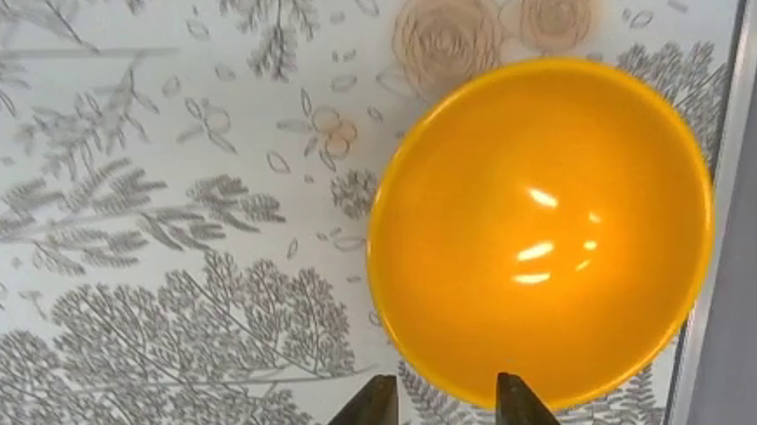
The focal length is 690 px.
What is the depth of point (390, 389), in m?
0.132
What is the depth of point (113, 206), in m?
0.235
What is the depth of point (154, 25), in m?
0.220
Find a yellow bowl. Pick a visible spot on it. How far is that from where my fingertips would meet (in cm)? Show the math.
Where the fingertips would meet: at (444, 388), depth ≈ 14.9 cm
Yellow bowl: at (542, 223), depth ≈ 24.7 cm
Forward = object depth - fingertip depth = 24.7 - 14.9 = 9.8 cm
Right of the fingertips ≈ 3.4 cm
Down from the fingertips ≈ -4.7 cm
Distance = √(forward² + right² + down²) = √(9.8² + 3.4² + (-4.7)²) = 11.4 cm
